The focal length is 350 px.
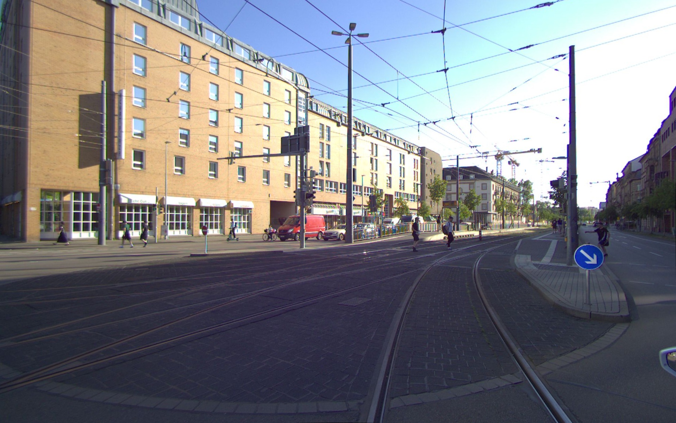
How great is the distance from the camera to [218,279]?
30.1ft

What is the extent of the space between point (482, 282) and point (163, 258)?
38.3ft

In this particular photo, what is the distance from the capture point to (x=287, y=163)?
47788 mm

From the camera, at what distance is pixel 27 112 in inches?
997

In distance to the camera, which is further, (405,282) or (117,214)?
(117,214)

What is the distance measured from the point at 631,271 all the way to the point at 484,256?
5043 mm

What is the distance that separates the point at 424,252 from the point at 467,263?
3877 millimetres

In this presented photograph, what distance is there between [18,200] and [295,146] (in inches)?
1054

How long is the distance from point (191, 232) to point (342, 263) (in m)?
27.8

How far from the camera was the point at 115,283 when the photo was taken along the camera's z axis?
8.48m

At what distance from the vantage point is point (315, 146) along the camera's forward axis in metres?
52.6

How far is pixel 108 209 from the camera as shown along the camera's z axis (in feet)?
96.6

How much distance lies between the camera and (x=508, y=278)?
9.57 metres

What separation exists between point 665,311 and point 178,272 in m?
11.3

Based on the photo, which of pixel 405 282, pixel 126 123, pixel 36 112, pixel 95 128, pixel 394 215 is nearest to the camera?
pixel 405 282

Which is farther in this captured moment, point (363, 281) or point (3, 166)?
point (3, 166)

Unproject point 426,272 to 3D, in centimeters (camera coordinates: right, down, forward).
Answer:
(262, 170, 1052)

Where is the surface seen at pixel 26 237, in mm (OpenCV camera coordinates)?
(-22832, 1660, 25218)

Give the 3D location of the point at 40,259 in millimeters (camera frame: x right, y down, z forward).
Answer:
(-11503, 1691, 13278)

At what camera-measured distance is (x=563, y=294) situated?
22.1ft

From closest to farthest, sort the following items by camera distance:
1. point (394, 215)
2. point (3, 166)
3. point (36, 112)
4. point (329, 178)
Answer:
1. point (36, 112)
2. point (3, 166)
3. point (329, 178)
4. point (394, 215)

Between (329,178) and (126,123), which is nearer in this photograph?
(126,123)

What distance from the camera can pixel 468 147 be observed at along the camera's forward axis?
1973 cm
